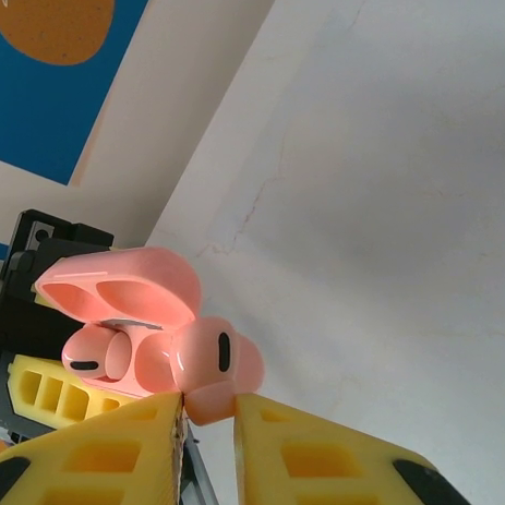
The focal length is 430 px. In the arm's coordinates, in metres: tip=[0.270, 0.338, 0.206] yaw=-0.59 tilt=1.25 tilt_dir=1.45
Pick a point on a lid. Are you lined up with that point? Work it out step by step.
Lid: pixel (141, 285)
Spot straight below the gripper: (209, 411)
Gap right in the picture ≈ -0.004 m
Gap up in the picture ≈ 0.028 m
Picture right, in the arm's axes = (cos(yaw), sin(yaw)) = (cos(-0.59), sin(-0.59)) = (0.831, -0.556)
Picture up, in the arm's axes = (-sin(yaw), cos(yaw)) = (0.556, 0.831)
Move = gap right × picture right + gap up × picture up = -0.004 × (0.831, -0.556) + 0.028 × (0.556, 0.831) = (0.012, 0.025) m
Target = tip + move = (0.270, 0.338) + (0.012, 0.025) = (0.282, 0.363) m
Distance to move = √(0.012² + 0.025²) = 0.028 m
Lined up (within 0.02 m)? 0.028 ≥ 0.02, so no
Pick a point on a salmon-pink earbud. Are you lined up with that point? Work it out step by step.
Salmon-pink earbud: pixel (97, 351)
Spot straight below the gripper: (209, 411)
Gap right in the picture ≈ -0.034 m
Gap up in the picture ≈ 0.020 m
Picture right, in the arm's axes = (cos(yaw), sin(yaw)) = (cos(-0.59), sin(-0.59)) = (0.831, -0.556)
Picture up, in the arm's axes = (-sin(yaw), cos(yaw)) = (0.556, 0.831)
Move = gap right × picture right + gap up × picture up = -0.034 × (0.831, -0.556) + 0.020 × (0.556, 0.831) = (-0.017, 0.036) m
Target = tip + move = (0.270, 0.338) + (-0.017, 0.036) = (0.253, 0.374) m
Distance to move = √((-0.017)² + 0.036²) = 0.040 m
Lined up (within 0.02 m)? 0.040 ≥ 0.02, so no
